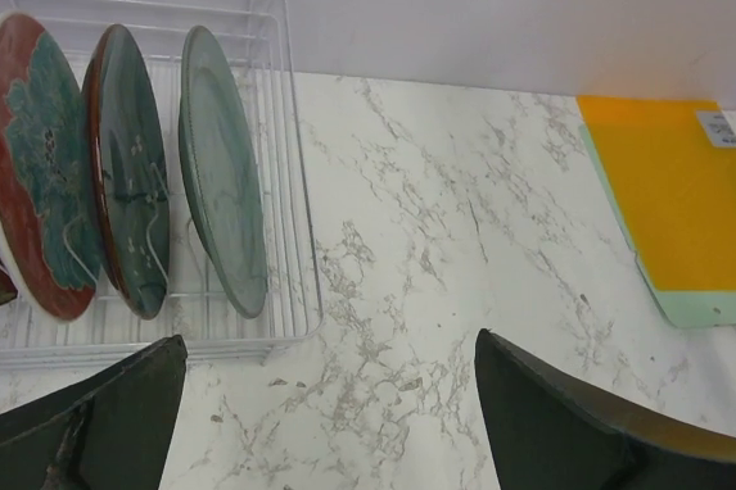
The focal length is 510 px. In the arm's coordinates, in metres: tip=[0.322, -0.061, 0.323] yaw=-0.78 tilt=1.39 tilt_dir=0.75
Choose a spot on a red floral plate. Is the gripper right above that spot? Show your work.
Red floral plate: at (37, 164)
Where the gripper would land: (258, 481)
Error right in the image ≈ -0.185 m
Error up in the image ≈ 0.201 m
Image right, in the arm's axes = (cos(yaw), sin(yaw)) = (cos(-0.78), sin(-0.78)) = (0.711, -0.703)
Image up, in the arm's axes = (-sin(yaw), cos(yaw)) = (0.703, 0.711)
Move = error right * image right + error up * image up = -0.185 * (0.711, -0.703) + 0.201 * (0.703, 0.711) = (0.010, 0.273) m
Goal = tip + move = (0.322, -0.061) + (0.010, 0.273) = (0.332, 0.212) m
Length of the move = sqrt(0.010^2 + 0.273^2) = 0.273 m
Lined up (within 0.02 m)? 0.273 >= 0.02, so no
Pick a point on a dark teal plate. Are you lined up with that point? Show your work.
Dark teal plate: at (135, 164)
Where the gripper would land: (258, 481)
Error right in the image ≈ -0.120 m
Error up in the image ≈ 0.219 m
Image right, in the arm's axes = (cos(yaw), sin(yaw)) = (cos(-0.78), sin(-0.78)) = (0.711, -0.703)
Image up, in the arm's axes = (-sin(yaw), cos(yaw)) = (0.703, 0.711)
Move = error right * image right + error up * image up = -0.120 * (0.711, -0.703) + 0.219 * (0.703, 0.711) = (0.069, 0.240) m
Goal = tip + move = (0.322, -0.061) + (0.069, 0.240) = (0.391, 0.179) m
Length of the move = sqrt(0.069^2 + 0.240^2) = 0.250 m
Lined up (within 0.02 m)? 0.250 >= 0.02, so no
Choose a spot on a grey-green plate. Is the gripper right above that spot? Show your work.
Grey-green plate: at (225, 169)
Where the gripper would land: (258, 481)
Error right in the image ≈ -0.047 m
Error up in the image ≈ 0.200 m
Image right, in the arm's axes = (cos(yaw), sin(yaw)) = (cos(-0.78), sin(-0.78)) = (0.711, -0.703)
Image up, in the arm's axes = (-sin(yaw), cos(yaw)) = (0.703, 0.711)
Move = error right * image right + error up * image up = -0.047 * (0.711, -0.703) + 0.200 * (0.703, 0.711) = (0.107, 0.175) m
Goal = tip + move = (0.322, -0.061) + (0.107, 0.175) = (0.429, 0.114) m
Length of the move = sqrt(0.107^2 + 0.175^2) = 0.205 m
Lined up (within 0.02 m)? 0.205 >= 0.02, so no
